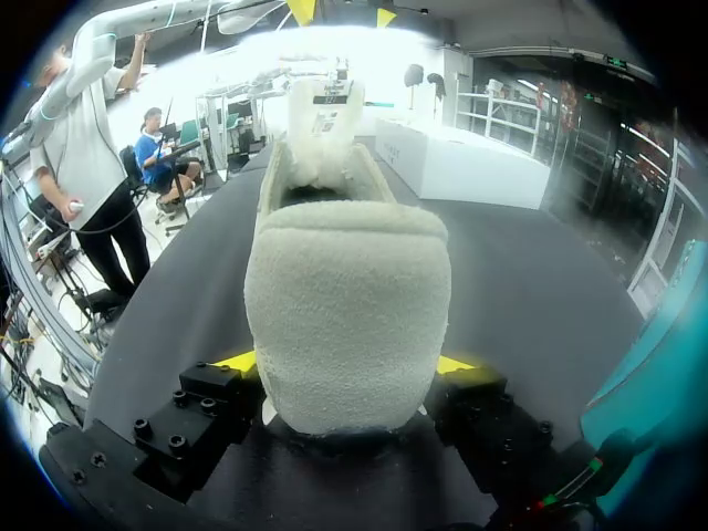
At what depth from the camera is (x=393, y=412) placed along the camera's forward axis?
0.075m

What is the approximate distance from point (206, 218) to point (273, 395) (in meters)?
0.324

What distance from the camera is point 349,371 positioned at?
0.225ft

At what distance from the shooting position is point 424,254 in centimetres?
6.3

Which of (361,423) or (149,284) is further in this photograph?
(149,284)

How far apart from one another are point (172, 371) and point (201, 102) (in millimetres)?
2106

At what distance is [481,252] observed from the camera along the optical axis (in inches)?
9.16

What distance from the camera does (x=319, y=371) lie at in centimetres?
6.9

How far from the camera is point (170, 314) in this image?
0.538ft

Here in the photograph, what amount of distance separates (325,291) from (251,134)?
3949mm

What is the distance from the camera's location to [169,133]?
7.770 feet

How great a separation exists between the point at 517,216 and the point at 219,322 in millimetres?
443

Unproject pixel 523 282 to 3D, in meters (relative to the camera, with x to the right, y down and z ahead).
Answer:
(0.185, 0.015, 0.193)

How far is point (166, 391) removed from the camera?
11.0 cm

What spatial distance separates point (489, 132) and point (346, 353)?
4552 millimetres

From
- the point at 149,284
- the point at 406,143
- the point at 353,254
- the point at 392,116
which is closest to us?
the point at 353,254

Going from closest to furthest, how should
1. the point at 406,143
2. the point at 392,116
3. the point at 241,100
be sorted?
the point at 406,143
the point at 392,116
the point at 241,100

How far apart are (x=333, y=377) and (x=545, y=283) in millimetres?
258

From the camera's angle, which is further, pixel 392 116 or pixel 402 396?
pixel 392 116

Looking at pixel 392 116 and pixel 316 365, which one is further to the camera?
pixel 392 116

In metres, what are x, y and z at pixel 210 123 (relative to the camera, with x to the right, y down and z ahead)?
(-1.193, -1.274, 1.497)

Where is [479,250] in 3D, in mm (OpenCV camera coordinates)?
(151, -21, 235)

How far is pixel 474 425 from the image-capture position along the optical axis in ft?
0.166
